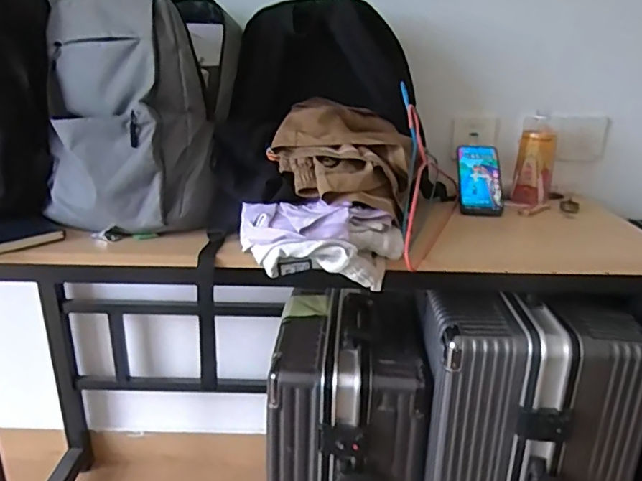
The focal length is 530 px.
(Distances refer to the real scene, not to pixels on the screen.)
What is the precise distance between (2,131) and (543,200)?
0.938m

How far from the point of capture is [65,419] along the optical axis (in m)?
1.231

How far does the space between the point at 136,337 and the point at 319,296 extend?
46.2 cm

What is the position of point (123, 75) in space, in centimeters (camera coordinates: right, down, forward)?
(-29.3, -24.5, 78.7)

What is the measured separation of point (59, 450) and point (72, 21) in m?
1.025

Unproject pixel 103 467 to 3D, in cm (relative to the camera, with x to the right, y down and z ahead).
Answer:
(-53.8, 56.1, 131.3)

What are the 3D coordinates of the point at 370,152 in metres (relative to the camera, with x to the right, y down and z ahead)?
(0.073, -0.128, 0.774)

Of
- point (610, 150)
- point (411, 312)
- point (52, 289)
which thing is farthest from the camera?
point (610, 150)

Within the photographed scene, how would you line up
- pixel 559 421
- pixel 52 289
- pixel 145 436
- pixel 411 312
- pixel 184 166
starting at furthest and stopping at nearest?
pixel 145 436 > pixel 52 289 > pixel 411 312 > pixel 184 166 > pixel 559 421

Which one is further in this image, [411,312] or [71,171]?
[411,312]

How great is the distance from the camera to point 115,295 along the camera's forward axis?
1.169 metres

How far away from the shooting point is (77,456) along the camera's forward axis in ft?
4.075

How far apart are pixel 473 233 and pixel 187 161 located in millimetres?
481

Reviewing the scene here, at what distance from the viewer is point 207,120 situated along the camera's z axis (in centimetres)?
83.9

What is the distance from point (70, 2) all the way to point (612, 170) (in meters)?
1.685

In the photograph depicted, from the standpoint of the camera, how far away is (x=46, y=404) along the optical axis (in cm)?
122.6

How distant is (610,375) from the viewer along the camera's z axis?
0.736 m

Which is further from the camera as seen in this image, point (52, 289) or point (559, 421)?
point (52, 289)

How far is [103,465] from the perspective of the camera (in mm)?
1331

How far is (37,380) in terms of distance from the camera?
3.890ft

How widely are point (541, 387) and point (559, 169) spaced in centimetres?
51.9

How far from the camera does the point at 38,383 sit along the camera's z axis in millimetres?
1189
